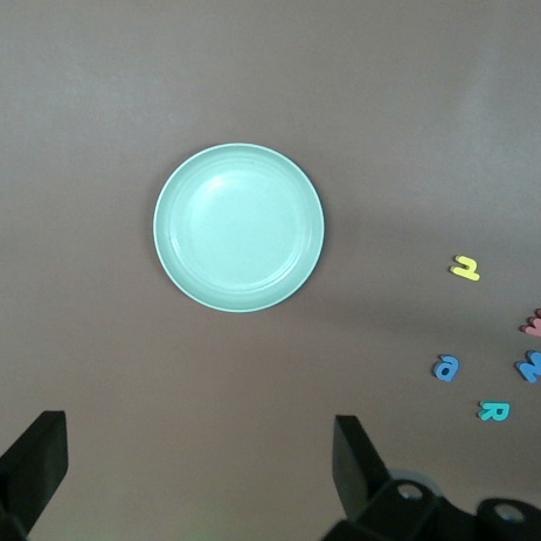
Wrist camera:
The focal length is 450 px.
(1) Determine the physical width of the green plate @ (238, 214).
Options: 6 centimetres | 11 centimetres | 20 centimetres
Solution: 20 centimetres
